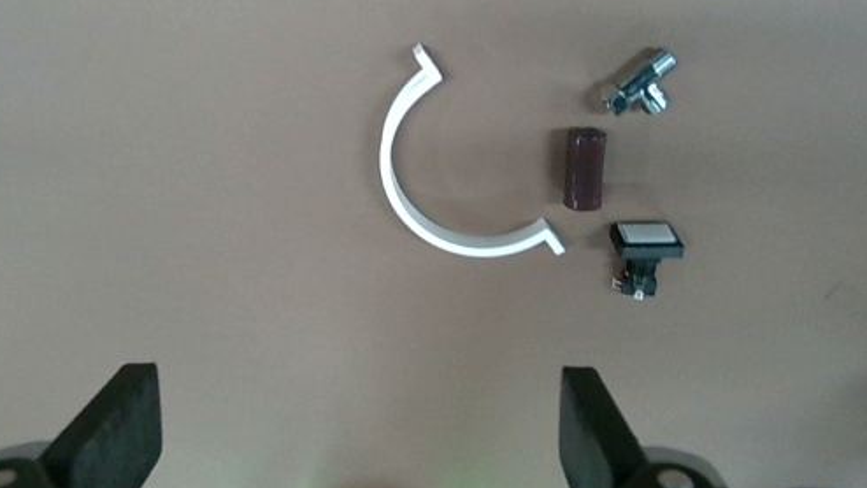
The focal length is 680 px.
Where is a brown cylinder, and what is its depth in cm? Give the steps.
Pixel: (585, 141)
Endpoints: (582, 210), (587, 128)
Size in pixels = sqrt((587 - 582)^2 + (210 - 128)^2) = 82 px
True size ≈ 6.5 cm
Distance = focal length * true size / size in pixels = 680 * 6.5 / 82 = 53.9 cm
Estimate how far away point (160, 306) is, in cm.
58.9
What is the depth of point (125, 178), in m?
0.552
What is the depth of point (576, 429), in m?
0.137
